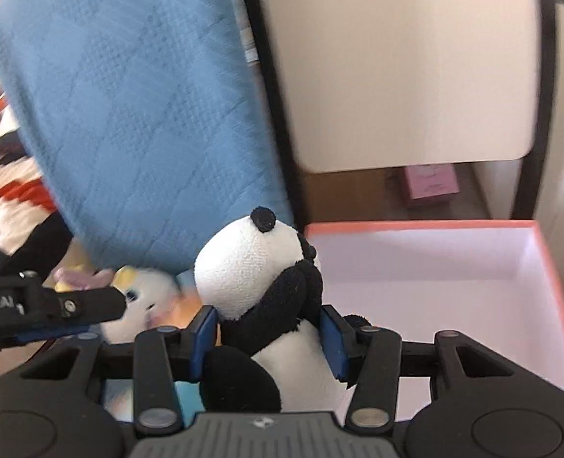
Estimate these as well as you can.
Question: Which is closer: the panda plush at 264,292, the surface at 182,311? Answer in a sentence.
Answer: The panda plush at 264,292 is nearer.

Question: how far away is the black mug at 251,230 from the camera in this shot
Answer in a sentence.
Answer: I don't see the black mug anywhere in the frame.

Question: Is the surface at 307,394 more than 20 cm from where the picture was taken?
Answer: no

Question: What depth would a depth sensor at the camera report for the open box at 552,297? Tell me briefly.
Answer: Depth: 30.6 cm.

